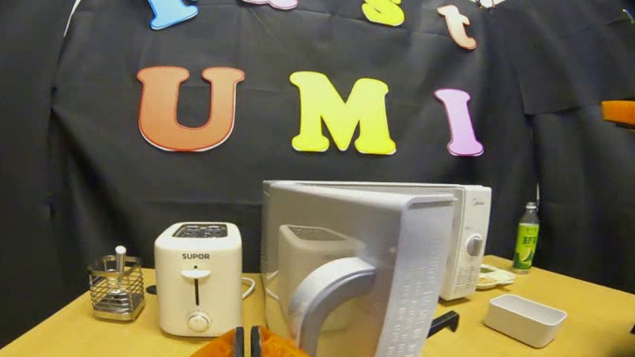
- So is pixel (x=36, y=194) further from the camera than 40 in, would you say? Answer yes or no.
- No.
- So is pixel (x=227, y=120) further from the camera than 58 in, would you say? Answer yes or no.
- No.
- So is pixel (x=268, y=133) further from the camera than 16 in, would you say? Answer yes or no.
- Yes.
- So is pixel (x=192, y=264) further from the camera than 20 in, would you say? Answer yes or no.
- No.
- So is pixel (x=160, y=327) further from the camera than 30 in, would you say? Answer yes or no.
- No.
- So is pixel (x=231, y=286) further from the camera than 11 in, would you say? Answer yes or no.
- Yes.
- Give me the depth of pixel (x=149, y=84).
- 28.0 in.
